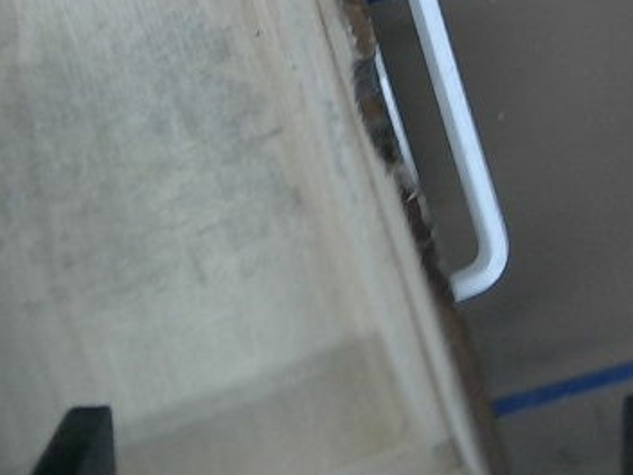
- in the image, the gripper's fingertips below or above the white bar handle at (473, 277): below
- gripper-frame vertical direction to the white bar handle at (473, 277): down
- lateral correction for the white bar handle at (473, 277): right
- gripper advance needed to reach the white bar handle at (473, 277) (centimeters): 16.8
